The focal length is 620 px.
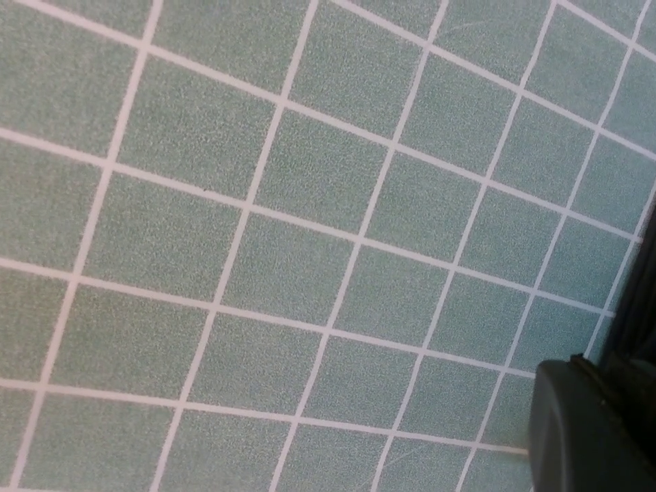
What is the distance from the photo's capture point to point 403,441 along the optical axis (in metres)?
0.278

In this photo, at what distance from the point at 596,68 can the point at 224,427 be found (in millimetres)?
223

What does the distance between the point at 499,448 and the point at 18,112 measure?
0.820ft

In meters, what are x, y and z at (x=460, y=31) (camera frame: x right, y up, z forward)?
(0.053, 0.086, 0.246)

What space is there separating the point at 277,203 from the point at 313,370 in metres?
0.072

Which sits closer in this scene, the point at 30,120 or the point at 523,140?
the point at 30,120

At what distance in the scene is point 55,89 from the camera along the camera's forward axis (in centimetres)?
20.0

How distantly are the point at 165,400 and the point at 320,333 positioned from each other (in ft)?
0.211

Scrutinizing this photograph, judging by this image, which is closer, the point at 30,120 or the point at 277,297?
the point at 30,120

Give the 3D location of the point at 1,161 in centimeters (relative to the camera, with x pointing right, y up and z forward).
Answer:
(-10.2, 2.6, 19.9)

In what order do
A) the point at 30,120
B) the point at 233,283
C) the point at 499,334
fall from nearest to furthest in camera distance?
the point at 30,120
the point at 233,283
the point at 499,334

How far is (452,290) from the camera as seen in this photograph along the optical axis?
0.887 ft

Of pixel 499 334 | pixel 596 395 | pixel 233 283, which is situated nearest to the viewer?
pixel 596 395

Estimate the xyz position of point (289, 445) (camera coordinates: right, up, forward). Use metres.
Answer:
(-0.016, -0.083, 0.257)

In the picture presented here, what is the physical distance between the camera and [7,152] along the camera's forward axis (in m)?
0.199

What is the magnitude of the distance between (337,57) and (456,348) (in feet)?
0.451

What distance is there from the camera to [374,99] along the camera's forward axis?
0.784ft

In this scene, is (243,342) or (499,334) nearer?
(243,342)

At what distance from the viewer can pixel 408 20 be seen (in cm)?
23.7

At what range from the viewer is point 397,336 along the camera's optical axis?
265 millimetres

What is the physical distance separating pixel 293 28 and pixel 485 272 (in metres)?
0.133

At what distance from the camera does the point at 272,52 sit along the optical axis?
22.1cm

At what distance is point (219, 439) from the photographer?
0.246m
